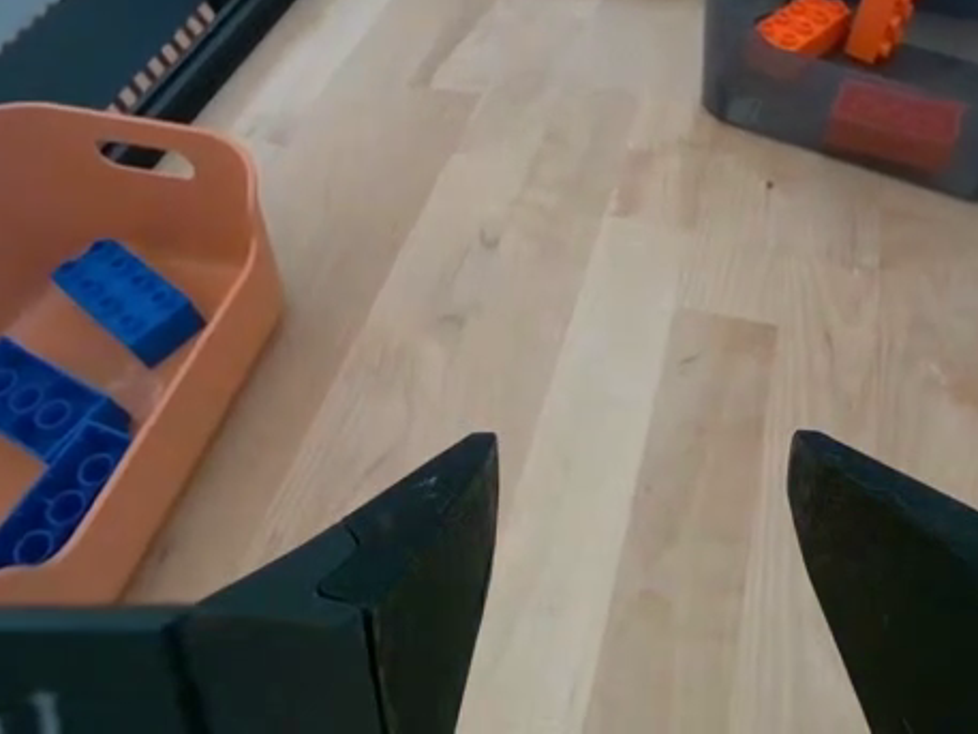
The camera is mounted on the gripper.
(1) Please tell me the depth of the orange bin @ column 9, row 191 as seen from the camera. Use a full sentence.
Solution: Seen from the camera, the orange bin @ column 9, row 191 lies at a depth of 30.1 cm.
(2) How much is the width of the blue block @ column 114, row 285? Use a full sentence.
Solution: The real-world width of the blue block @ column 114, row 285 is close to 3.1 cm.
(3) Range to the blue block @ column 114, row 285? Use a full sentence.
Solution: The distance between the lens and the blue block @ column 114, row 285 is 30.9 cm.
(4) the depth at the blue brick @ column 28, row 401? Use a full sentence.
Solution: The blue brick @ column 28, row 401 lies at roughly 28.0 cm from the camera.
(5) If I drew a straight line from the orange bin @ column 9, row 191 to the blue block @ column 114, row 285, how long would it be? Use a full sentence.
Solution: The vector from the orange bin @ column 9, row 191 to the blue block @ column 114, row 285 has a length of 5.8 cm.
